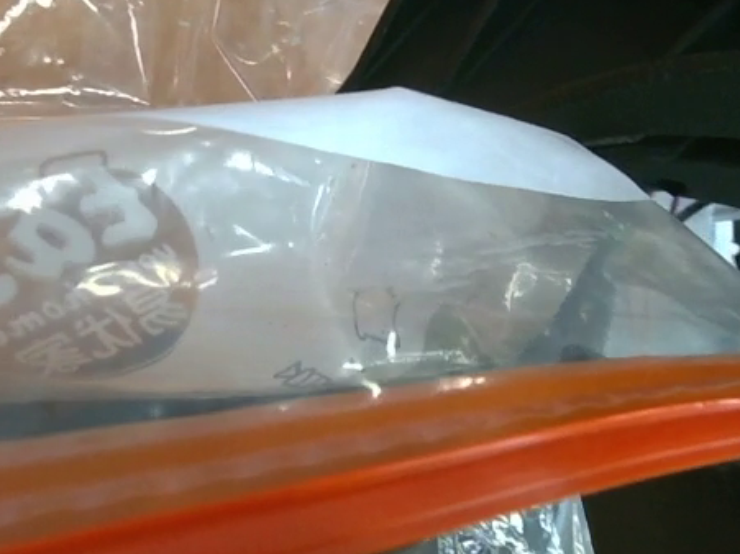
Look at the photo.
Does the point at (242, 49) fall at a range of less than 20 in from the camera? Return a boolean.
true

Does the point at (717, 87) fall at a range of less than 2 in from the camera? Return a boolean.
false

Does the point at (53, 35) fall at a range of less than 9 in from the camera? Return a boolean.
true

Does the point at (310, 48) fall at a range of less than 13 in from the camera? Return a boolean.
true

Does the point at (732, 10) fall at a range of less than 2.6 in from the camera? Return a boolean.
false

